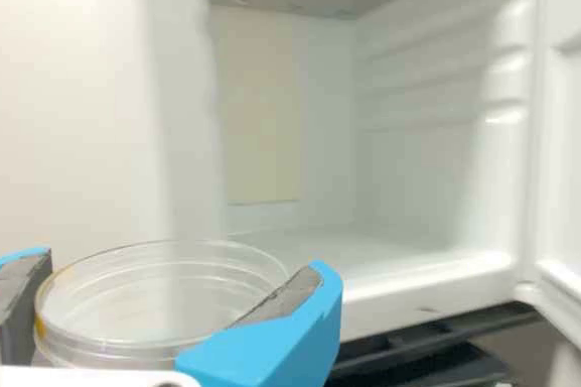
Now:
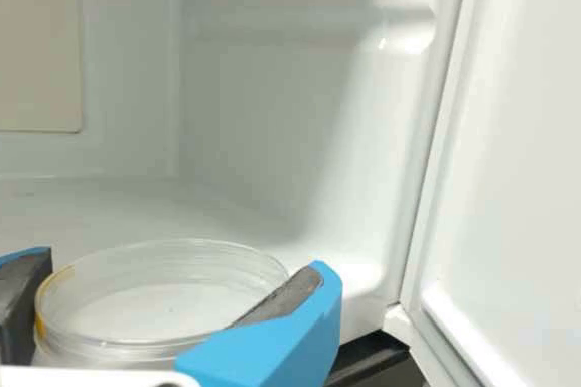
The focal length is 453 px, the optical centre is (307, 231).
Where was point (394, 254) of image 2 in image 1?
[516, 249]
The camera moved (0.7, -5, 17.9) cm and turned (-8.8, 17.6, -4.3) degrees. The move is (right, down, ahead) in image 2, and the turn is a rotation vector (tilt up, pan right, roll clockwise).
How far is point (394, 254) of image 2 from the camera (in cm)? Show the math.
In image 1: (516, 249)
Lens distortion: small
Corrected for the turn = (516, 249) rotated by (8.8, -17.6, 4.3) degrees = (365, 190)
Shift in y = 190 - 254 = -64 px
Pixels from centre = 190 - 231 = -41 px
Depth = (focal length * move down - pixels from centre * move ahead) / shift = (453 * (-5) - (-41) * 17.9) / (-64) = (-2265 - (-733.9)) / (-64) = -1531.1 / (-64) = 23.9 cm
